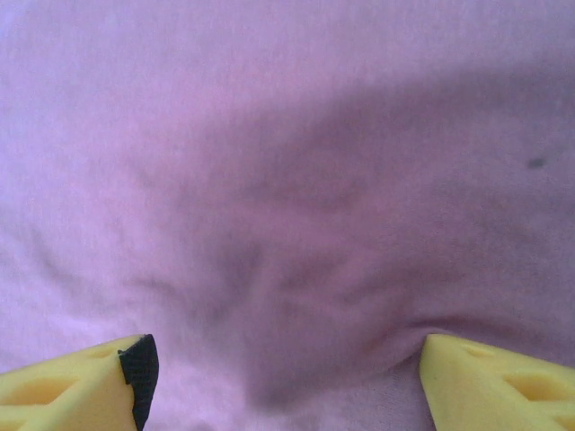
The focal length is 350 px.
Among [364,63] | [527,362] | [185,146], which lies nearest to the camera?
[527,362]

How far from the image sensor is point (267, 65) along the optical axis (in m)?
0.116

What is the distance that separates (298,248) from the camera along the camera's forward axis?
0.108 metres

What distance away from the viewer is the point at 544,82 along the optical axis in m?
0.089

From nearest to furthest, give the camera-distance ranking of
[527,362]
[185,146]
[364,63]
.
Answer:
[527,362]
[364,63]
[185,146]

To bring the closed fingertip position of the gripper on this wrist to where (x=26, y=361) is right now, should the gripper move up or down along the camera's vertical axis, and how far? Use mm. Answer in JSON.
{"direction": "down", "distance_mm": 24}

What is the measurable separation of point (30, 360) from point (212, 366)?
88mm

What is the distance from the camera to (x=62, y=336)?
0.459 ft

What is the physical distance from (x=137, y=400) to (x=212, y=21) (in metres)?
0.121

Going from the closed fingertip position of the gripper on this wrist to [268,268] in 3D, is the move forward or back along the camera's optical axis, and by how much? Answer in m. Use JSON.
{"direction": "forward", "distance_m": 0.018}

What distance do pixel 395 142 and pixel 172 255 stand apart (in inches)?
3.26

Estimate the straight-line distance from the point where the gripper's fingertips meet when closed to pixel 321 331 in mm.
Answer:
15

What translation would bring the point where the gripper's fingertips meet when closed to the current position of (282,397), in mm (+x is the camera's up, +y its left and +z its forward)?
(-19, 2, 14)

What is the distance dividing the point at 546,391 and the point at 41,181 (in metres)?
0.182

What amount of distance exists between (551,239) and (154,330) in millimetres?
123

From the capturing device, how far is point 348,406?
10.0 cm

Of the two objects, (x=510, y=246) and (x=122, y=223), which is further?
(x=122, y=223)

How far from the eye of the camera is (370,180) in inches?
4.03

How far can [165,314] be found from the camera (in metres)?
0.123

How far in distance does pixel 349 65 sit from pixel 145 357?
3.91 inches

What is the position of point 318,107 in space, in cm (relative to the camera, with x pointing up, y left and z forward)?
(3.5, -1.0, 10.9)

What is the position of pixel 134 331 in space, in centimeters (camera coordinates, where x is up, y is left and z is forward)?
(-4.1, 5.6, 12.8)

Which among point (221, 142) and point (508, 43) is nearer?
point (508, 43)

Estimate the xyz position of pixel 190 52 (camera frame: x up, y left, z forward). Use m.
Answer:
(0.060, 0.035, 0.126)

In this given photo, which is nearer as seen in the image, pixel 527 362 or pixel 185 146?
pixel 527 362

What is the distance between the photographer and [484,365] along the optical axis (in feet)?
0.237

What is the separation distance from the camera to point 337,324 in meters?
0.103
